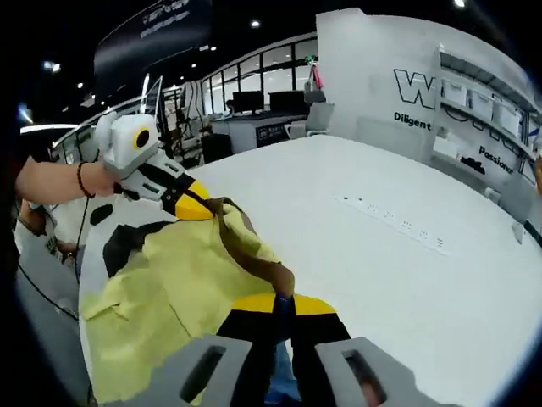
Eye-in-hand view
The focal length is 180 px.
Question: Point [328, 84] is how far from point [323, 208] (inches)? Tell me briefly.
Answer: Looks like 101.2 inches.

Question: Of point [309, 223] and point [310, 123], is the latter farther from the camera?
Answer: Yes

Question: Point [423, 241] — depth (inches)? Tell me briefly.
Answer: Close to 9.9 inches.

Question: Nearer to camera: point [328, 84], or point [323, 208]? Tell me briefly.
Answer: Closer: point [323, 208]

